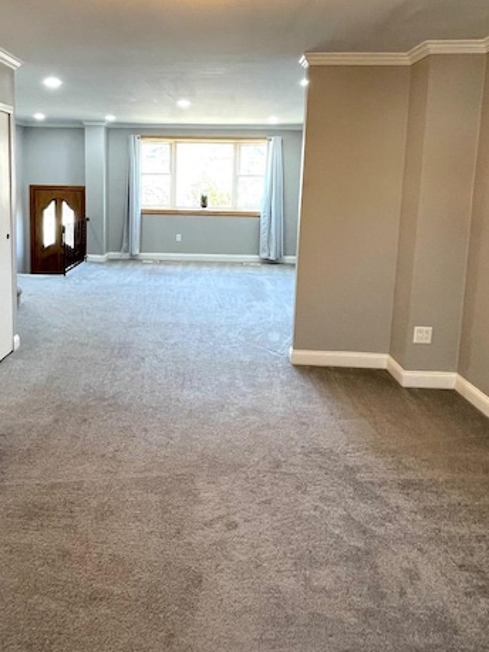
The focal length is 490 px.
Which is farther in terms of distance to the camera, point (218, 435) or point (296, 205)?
point (296, 205)

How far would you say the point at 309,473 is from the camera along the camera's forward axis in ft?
9.05

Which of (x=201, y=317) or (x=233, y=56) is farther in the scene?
(x=201, y=317)

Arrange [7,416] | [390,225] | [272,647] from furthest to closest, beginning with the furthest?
[390,225] → [7,416] → [272,647]

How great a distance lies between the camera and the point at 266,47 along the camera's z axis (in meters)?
3.30

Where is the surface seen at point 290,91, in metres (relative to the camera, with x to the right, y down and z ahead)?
(0.49, -2.53, 4.99)

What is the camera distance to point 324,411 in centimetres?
344

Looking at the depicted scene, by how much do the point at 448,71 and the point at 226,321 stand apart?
2975mm

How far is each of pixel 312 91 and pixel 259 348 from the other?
2196 mm

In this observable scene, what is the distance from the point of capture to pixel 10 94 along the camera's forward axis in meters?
3.49

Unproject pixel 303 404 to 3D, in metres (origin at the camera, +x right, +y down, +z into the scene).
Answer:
(0.37, 0.48, 3.53)

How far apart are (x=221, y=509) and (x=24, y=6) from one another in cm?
277

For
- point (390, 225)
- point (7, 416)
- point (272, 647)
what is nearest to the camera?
point (272, 647)

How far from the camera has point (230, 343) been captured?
457 cm

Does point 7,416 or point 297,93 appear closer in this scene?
point 7,416

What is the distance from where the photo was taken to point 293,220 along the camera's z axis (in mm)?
8388

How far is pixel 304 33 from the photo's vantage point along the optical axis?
2952 millimetres

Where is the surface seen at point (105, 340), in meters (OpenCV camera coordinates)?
(-1.29, 0.10, 4.48)

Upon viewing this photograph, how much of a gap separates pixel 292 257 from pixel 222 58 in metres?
5.11

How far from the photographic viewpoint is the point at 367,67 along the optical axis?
11.6 feet

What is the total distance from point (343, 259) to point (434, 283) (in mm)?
670

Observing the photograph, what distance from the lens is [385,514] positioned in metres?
2.50

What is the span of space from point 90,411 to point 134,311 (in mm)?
2291
